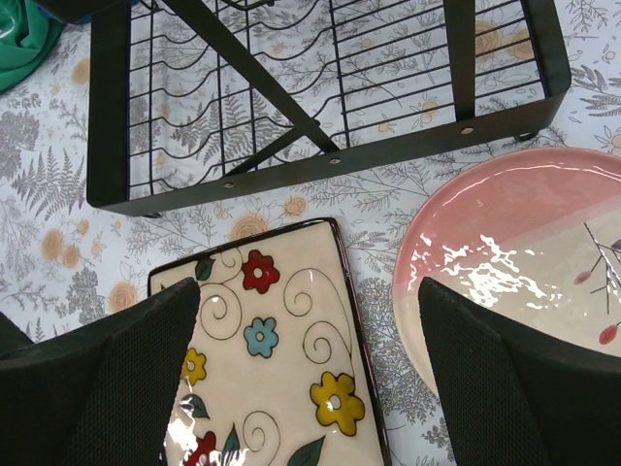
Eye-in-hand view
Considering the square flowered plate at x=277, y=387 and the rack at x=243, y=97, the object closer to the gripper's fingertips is the square flowered plate.
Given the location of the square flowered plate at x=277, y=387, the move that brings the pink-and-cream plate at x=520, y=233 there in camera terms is 0.183 meters left, 0.132 meters down and 0.050 meters forward.
